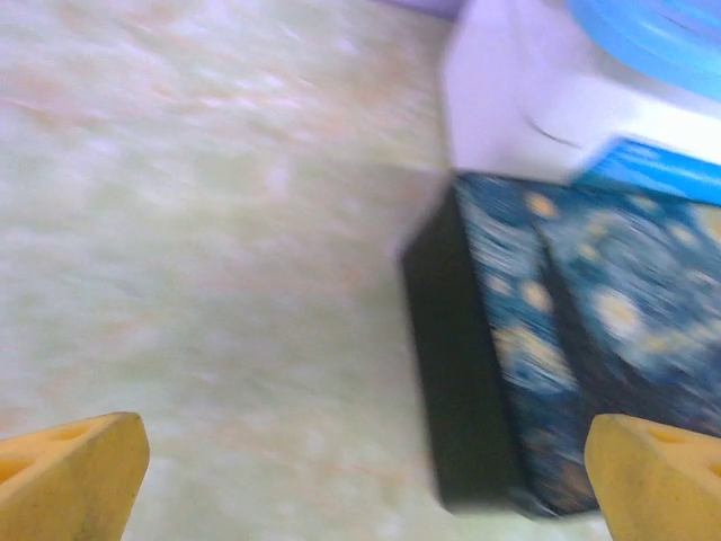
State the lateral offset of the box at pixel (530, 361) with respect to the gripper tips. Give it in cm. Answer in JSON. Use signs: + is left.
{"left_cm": -8}
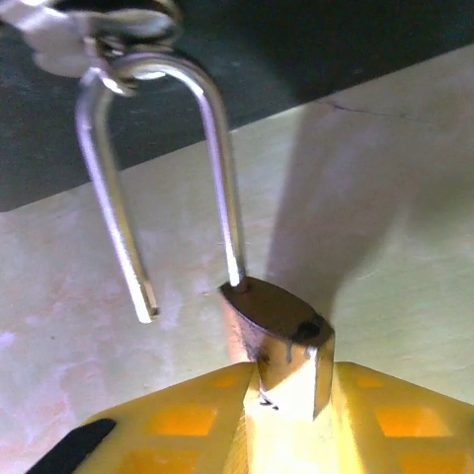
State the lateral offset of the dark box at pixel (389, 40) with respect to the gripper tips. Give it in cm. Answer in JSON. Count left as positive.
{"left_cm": -2}
